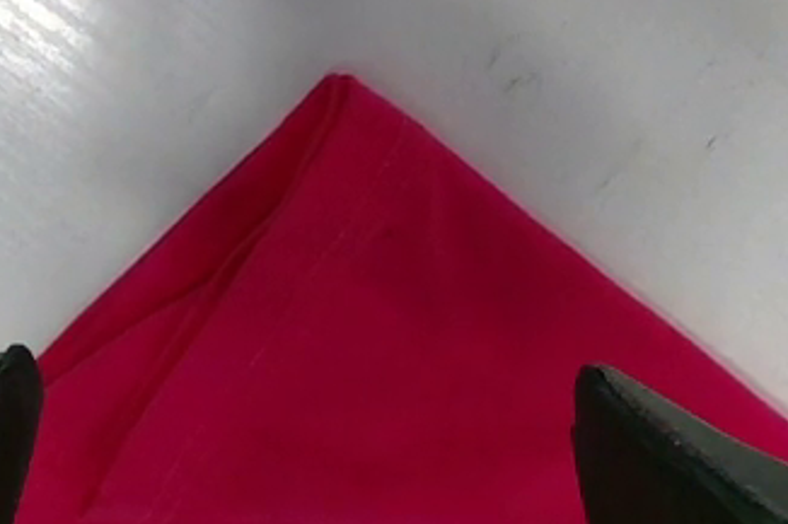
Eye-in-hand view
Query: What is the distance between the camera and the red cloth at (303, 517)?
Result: That's 10.3 inches.
